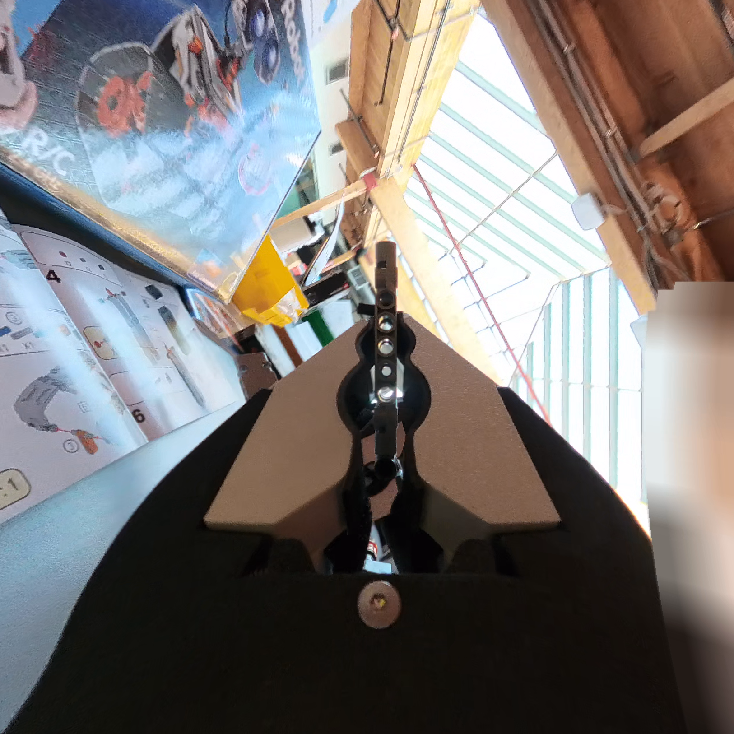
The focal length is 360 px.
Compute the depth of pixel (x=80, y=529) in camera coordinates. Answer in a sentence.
The depth of pixel (x=80, y=529) is 0.142 meters.
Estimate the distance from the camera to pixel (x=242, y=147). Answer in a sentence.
The camera depth at pixel (x=242, y=147) is 0.275 meters.
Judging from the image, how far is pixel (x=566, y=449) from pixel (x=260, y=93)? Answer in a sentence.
The direct distance between pixel (x=566, y=449) and pixel (x=260, y=93) works out to 0.314 meters.
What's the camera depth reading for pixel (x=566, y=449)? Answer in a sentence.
Pixel (x=566, y=449) lies at roughly 0.076 meters from the camera.
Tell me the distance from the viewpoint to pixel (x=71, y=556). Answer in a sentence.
Pixel (x=71, y=556) sits 0.134 meters from the camera.
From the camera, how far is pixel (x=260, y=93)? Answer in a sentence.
From the viewpoint of this photo, pixel (x=260, y=93) is 0.265 meters away.
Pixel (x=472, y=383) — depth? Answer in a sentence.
From the lens, pixel (x=472, y=383) is about 0.096 meters away.
